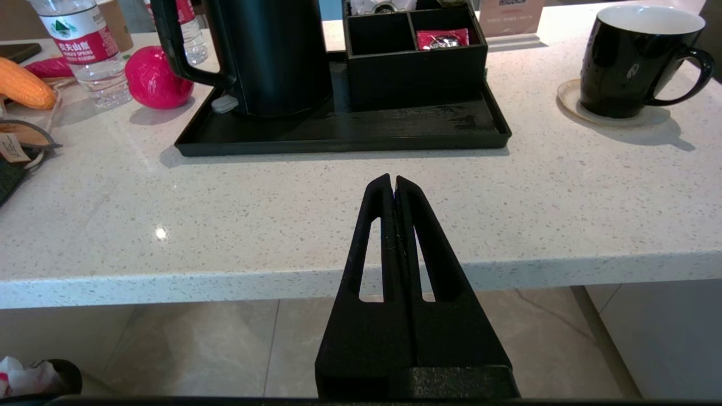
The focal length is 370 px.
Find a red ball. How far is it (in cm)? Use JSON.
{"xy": [161, 91], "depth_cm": 45.2}
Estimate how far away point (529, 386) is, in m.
1.058
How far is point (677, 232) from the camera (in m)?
0.292
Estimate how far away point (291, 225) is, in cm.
32.0
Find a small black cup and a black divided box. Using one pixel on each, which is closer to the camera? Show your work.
Small black cup: at (643, 37), depth ≈ 34.6 cm
Black divided box: at (402, 75), depth ≈ 44.0 cm
Compare the depths: 34.6 < 44.0
Closer to the camera: small black cup
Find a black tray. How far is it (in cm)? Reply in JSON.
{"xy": [462, 124], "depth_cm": 41.8}
